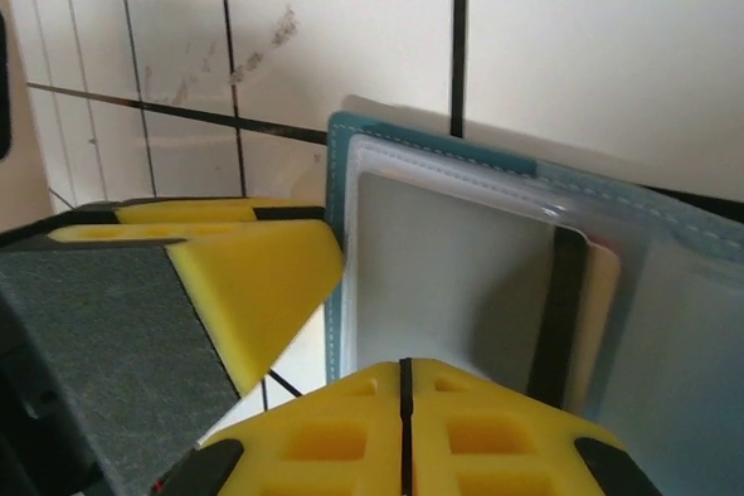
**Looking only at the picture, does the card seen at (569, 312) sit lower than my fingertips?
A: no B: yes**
A

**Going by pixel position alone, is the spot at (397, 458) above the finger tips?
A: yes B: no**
B

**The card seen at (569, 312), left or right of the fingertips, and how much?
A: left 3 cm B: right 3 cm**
B

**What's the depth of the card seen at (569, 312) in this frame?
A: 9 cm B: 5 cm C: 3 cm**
A

